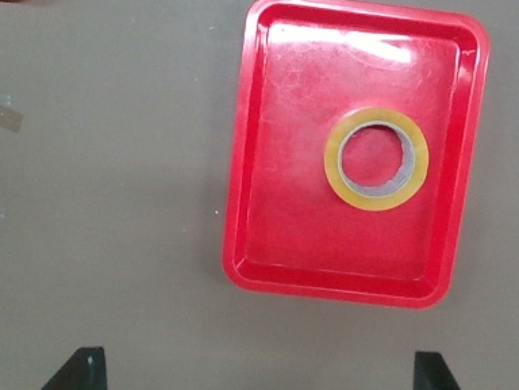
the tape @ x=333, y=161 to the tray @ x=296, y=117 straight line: 7 cm
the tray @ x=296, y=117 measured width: 26 cm
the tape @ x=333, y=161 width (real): 11 cm
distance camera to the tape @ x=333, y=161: 57 cm
